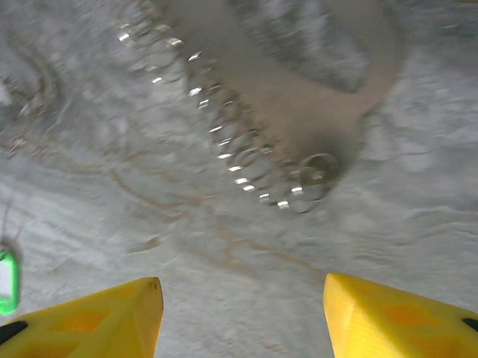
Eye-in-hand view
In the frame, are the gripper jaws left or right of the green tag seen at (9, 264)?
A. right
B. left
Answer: A
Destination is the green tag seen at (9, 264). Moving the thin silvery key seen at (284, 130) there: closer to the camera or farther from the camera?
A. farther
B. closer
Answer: A
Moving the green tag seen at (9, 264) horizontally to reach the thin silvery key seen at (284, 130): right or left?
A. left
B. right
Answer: B
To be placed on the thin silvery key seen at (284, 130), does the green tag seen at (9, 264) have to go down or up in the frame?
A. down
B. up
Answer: B
